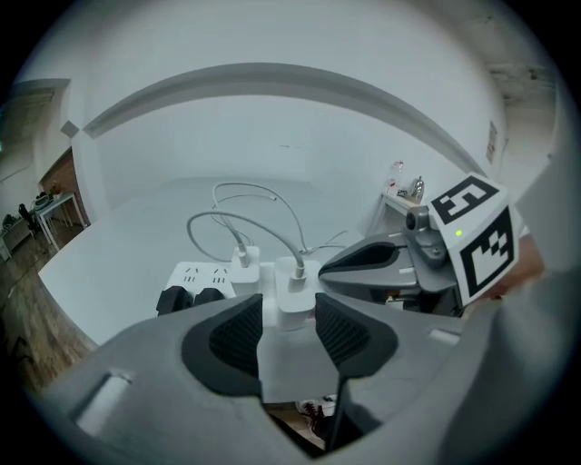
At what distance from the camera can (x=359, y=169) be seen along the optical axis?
0.953 meters

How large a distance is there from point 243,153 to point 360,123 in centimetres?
87.9

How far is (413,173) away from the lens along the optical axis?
0.951m

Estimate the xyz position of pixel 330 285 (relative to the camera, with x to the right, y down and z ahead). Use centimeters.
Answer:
(4.5, 6.1, 14.3)

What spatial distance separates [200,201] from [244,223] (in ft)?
0.914

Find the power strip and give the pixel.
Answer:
(195, 273)

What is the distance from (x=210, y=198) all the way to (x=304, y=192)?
0.455 m

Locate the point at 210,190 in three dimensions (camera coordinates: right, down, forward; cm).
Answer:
(-40.2, -20.4, 61.7)

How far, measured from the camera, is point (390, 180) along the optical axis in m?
0.958

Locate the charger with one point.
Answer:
(292, 284)

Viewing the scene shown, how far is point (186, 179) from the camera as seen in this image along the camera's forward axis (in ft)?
2.713

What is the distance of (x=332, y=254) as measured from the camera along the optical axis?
29.9 centimetres

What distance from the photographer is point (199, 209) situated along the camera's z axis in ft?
1.413

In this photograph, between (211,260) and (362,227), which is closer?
(211,260)

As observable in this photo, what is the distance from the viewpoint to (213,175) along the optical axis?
936 millimetres

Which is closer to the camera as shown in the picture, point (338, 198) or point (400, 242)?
point (400, 242)

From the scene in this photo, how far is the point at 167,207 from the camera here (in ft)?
1.392

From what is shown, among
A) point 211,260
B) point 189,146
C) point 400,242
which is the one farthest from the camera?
point 189,146

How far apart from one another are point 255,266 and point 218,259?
144 mm
